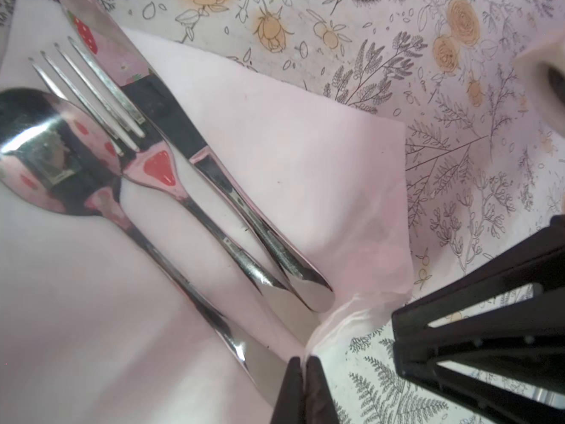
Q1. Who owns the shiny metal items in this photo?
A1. Can't tell from the photo.

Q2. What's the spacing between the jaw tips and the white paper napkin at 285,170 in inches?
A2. 3.6

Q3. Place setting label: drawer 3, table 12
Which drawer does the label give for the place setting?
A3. The label gives drawer 3.

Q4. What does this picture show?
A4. A spoon, a fork and a knife lie on a pale sheet over a patterned tablecloth, with black gripper fingers at the edge.

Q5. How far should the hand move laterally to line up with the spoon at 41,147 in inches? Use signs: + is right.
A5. -3.8

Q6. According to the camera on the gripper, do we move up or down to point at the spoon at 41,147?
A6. up

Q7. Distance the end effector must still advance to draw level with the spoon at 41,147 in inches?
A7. 1.7

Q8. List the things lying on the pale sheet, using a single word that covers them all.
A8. Cutlery

